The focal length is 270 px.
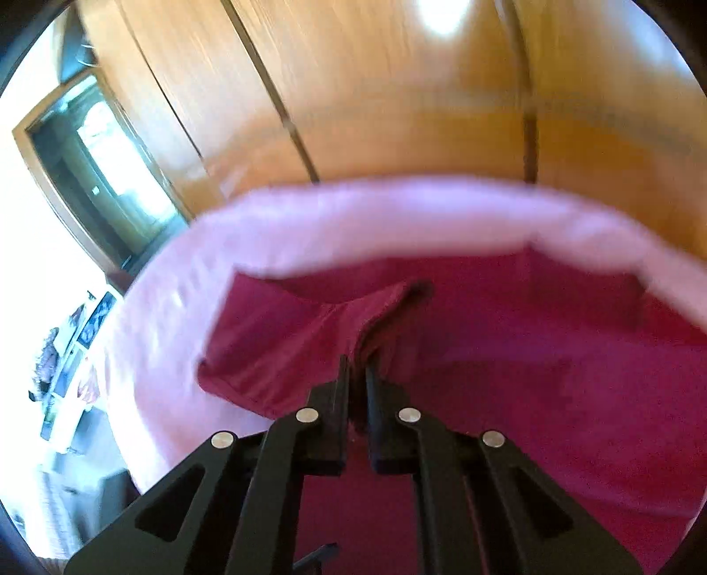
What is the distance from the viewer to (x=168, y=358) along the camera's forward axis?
33.0 centimetres

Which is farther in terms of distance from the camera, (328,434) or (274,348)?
(274,348)

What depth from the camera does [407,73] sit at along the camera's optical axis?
0.837 ft

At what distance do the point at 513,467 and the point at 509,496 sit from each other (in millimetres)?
10

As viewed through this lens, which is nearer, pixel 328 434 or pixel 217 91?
pixel 328 434

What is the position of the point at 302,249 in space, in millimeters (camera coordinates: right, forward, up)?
(-70, 364, 63)

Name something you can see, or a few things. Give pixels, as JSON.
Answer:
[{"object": "wood-framed doorway", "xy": [93, 177]}]

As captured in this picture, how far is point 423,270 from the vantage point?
245 millimetres

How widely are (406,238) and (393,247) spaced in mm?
20

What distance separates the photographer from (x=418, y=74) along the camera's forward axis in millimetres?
251

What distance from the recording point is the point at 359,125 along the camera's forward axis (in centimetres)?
36.0

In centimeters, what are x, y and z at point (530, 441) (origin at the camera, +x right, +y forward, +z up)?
(12.0, 13.8, -9.9)

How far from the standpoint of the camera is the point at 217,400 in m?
0.257

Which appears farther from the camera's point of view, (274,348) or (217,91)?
(217,91)

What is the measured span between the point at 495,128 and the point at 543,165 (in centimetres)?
7.7

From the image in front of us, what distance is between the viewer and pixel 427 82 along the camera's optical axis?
0.254 meters

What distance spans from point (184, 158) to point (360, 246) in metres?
0.726

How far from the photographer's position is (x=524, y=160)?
268 millimetres
